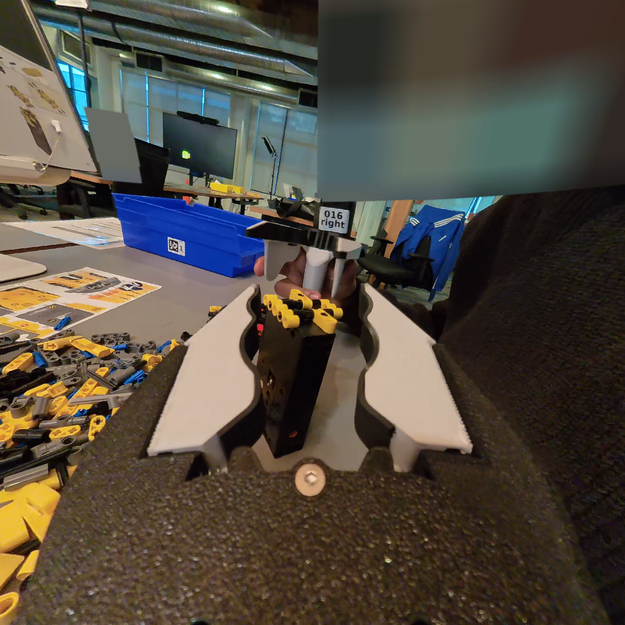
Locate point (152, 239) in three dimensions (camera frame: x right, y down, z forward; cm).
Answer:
(-33.2, -15.1, 54.3)

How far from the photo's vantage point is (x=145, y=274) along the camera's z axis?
454 millimetres

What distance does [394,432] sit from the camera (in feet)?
0.214

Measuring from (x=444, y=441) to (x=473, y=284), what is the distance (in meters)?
0.253

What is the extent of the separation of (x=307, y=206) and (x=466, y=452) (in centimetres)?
187.0

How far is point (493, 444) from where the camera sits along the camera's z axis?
2.45 inches

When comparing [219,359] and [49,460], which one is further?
[49,460]

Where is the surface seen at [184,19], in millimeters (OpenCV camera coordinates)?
(-1869, -4284, 3837)

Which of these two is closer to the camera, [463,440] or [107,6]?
[463,440]

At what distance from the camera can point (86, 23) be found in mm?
4453

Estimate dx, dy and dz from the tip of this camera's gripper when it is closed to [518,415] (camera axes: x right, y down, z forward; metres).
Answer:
(0.132, 0.080, 0.016)

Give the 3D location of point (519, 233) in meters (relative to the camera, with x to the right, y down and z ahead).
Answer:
(0.168, -0.064, 0.213)

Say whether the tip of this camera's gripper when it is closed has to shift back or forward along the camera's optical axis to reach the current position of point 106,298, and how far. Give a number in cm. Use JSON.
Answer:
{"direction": "forward", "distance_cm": 19.7}

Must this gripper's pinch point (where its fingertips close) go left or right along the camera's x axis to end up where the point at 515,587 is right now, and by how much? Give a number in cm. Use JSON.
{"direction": "right", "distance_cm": 3.1}

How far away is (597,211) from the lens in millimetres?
159

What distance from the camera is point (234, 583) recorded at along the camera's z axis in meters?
0.040

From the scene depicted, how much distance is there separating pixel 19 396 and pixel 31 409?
0.075 feet

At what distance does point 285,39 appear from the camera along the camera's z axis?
374.8cm

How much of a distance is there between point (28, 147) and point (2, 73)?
0.259 feet

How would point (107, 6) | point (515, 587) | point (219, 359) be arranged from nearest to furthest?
point (515, 587) → point (219, 359) → point (107, 6)

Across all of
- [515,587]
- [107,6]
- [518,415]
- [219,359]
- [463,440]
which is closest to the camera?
[515,587]

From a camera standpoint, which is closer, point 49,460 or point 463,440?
point 463,440

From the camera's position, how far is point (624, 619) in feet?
0.377

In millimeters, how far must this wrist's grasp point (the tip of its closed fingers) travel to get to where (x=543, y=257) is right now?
168

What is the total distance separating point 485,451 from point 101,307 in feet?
1.330

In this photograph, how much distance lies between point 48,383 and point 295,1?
545.6 centimetres

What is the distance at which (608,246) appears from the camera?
0.149 metres
